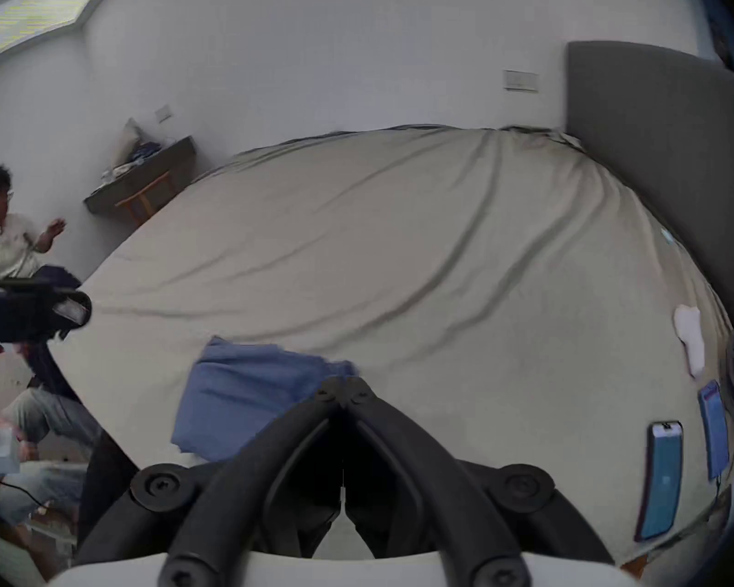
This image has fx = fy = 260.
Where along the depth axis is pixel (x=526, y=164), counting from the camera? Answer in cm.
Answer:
approximately 68.8 centimetres
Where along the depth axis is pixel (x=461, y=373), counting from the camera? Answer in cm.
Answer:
approximately 30.2 centimetres
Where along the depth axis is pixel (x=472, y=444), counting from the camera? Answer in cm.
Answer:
approximately 24.3 centimetres
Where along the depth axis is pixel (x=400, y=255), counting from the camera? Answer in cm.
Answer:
approximately 46.7 centimetres
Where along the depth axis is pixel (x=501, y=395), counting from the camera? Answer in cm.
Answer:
approximately 27.3 centimetres
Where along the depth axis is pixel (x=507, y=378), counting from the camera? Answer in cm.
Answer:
approximately 28.6 centimetres
